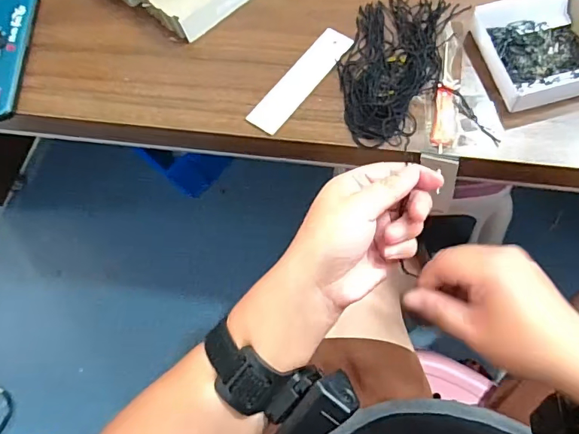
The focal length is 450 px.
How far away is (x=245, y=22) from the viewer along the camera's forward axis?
0.460 metres

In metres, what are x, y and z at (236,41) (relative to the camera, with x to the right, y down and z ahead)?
(-0.052, -0.178, 0.455)

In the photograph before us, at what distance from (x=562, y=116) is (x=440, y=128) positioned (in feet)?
0.357

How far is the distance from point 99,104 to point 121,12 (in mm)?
117

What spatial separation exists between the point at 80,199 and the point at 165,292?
0.322 meters

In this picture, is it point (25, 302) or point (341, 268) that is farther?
point (25, 302)

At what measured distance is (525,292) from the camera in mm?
282

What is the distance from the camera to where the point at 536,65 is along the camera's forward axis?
38.0 cm

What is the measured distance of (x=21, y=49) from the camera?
0.489m

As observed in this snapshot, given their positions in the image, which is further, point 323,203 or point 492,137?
point 492,137

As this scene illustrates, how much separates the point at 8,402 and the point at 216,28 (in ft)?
3.500

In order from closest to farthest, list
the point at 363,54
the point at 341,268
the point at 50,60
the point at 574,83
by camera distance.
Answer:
the point at 341,268, the point at 574,83, the point at 363,54, the point at 50,60

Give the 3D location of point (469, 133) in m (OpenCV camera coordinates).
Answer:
(0.159, -0.073, 0.373)

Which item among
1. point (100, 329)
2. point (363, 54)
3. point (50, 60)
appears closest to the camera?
point (363, 54)

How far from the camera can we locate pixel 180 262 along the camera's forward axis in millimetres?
1237

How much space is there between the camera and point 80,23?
1.637ft

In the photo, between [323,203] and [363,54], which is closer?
[323,203]

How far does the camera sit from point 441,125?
37.7cm

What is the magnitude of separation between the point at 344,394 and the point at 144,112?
0.311 metres

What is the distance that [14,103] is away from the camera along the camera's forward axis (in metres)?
0.471

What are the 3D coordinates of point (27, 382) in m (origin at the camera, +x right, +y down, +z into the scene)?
(-0.582, 0.369, 1.181)

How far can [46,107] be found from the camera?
463mm

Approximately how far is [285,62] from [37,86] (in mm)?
244
